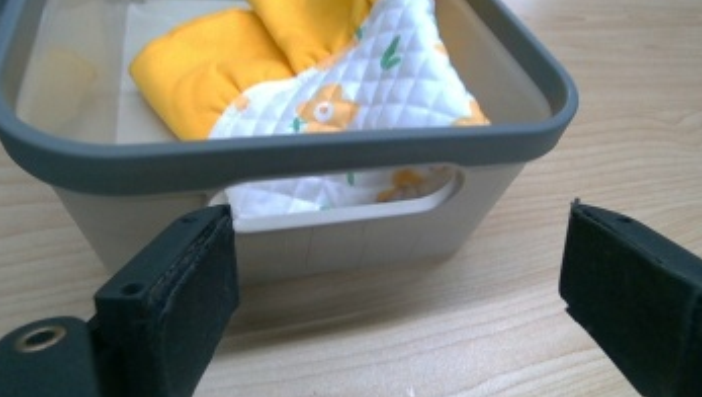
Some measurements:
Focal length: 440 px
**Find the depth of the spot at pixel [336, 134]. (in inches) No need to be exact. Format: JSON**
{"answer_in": 5}

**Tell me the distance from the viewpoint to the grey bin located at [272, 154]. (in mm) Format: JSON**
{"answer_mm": 120}

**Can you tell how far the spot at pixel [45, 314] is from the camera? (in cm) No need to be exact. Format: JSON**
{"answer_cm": 17}

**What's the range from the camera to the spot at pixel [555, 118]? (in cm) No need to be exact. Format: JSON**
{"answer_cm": 15}

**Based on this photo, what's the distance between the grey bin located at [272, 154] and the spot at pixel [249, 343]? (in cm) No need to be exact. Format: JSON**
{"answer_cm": 9}

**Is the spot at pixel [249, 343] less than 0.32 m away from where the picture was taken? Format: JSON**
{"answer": true}

